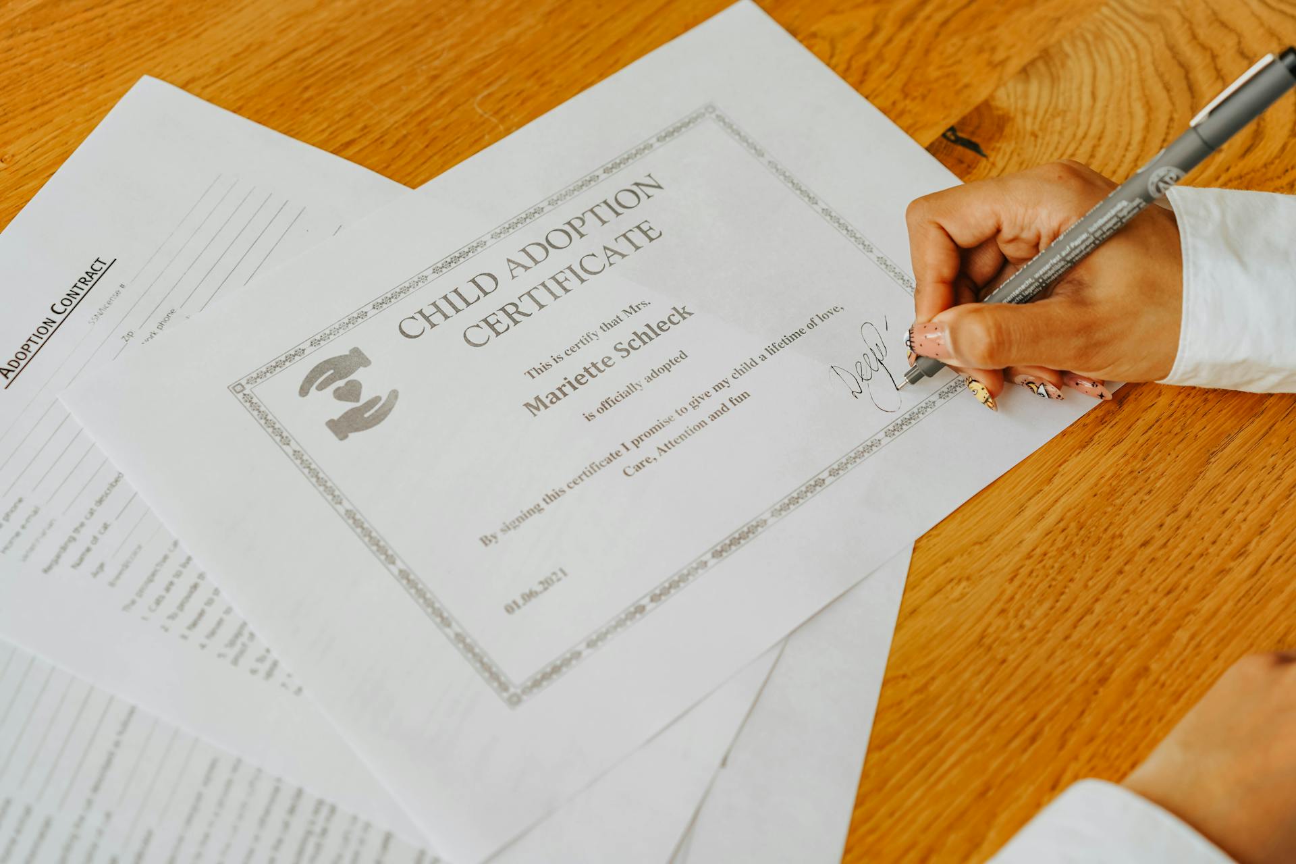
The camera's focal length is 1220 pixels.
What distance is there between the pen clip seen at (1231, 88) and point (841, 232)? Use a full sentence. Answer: The real-world distance between the pen clip seen at (1231, 88) and point (841, 232) is approximately 15.6 cm.
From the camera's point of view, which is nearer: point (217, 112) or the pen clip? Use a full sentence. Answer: In the comparison between point (217, 112) and the pen clip, the closer to the camera is the pen clip.
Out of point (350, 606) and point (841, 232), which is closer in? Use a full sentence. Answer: In this photo, of point (350, 606) and point (841, 232), the one closer to the camera is point (350, 606).
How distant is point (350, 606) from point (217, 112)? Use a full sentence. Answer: Point (217, 112) and point (350, 606) are 23.0 cm apart.
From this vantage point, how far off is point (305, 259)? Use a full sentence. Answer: Measured from the camera, point (305, 259) is 48.5 cm away.
